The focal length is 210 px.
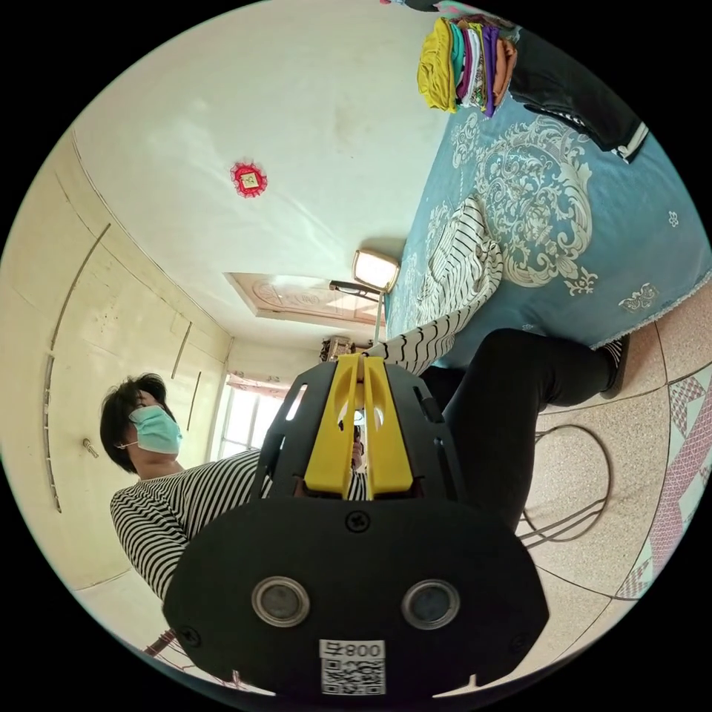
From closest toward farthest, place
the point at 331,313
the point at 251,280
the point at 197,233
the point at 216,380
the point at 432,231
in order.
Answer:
the point at 432,231 → the point at 197,233 → the point at 251,280 → the point at 331,313 → the point at 216,380

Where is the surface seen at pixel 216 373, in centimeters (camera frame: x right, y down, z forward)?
(-298.3, 23.0, 393.9)

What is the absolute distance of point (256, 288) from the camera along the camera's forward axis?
8.606 ft

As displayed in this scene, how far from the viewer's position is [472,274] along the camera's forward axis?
18.66 inches

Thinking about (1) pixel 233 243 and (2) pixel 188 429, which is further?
(2) pixel 188 429

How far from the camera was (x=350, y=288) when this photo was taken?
219.3 cm

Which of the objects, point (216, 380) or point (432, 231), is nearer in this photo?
point (432, 231)

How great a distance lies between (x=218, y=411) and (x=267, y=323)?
2.340 metres

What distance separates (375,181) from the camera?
3.349 feet

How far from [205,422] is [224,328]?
2034mm

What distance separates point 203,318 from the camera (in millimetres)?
3215

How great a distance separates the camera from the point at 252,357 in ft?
13.957

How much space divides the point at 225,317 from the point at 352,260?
288.6cm

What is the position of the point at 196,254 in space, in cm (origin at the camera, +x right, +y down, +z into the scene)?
(-180.9, -124.4, 178.7)

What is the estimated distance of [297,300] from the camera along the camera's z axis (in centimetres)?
281.8

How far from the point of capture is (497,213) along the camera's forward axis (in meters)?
0.348

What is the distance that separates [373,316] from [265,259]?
1636 millimetres

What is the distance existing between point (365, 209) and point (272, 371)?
3.693 m

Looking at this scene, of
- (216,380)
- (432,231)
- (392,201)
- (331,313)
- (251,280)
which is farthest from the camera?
(216,380)

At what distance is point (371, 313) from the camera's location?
2.870 meters

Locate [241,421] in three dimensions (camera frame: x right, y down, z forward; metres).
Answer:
(-2.535, 1.315, 4.160)

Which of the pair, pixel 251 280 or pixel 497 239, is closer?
pixel 497 239

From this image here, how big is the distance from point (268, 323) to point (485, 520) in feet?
12.534
